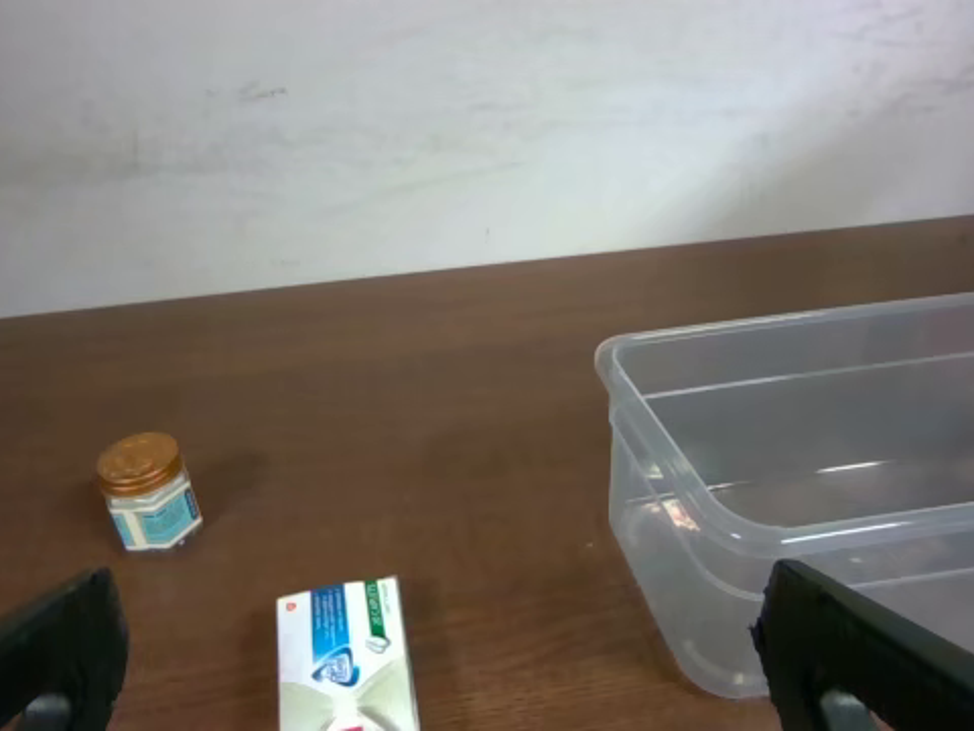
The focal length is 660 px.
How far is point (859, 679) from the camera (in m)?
0.073
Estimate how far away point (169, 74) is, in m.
0.503
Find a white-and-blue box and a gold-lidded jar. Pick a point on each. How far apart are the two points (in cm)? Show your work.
White-and-blue box: pixel (339, 648), depth ≈ 24.9 cm
Gold-lidded jar: pixel (147, 494), depth ≈ 31.1 cm
Difference in the image plane ≈ 11.2 cm
Depth difference = 31.1 - 24.9 = 6.2 cm
Distance = sqrt(difference in the image plane^2 + depth difference^2) = sqrt(11.2^2 + 6.2^2) = 12.8 cm
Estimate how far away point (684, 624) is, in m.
0.256
